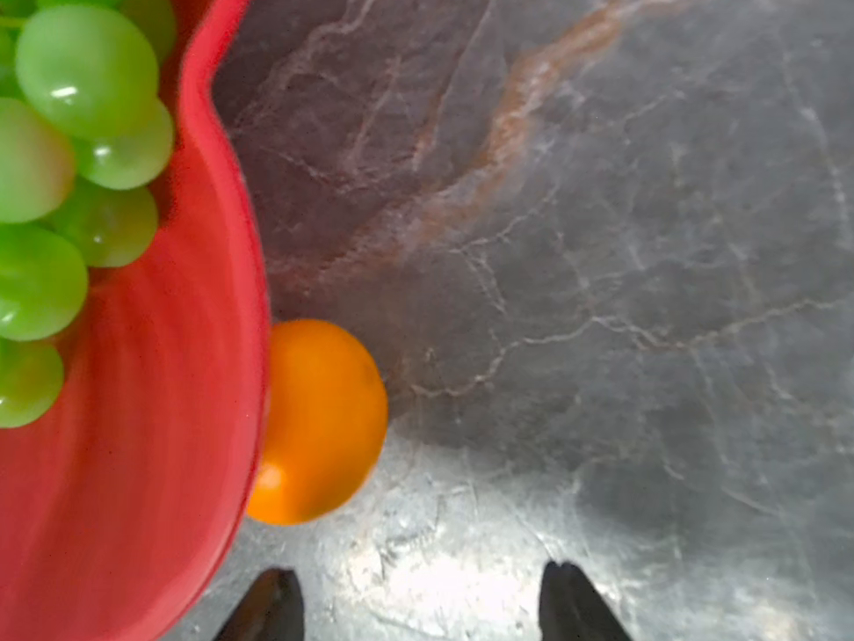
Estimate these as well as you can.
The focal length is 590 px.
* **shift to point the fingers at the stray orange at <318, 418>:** 15 millimetres to the left / 21 millimetres up
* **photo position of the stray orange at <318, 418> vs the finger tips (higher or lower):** higher
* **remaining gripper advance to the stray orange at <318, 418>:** 15 millimetres
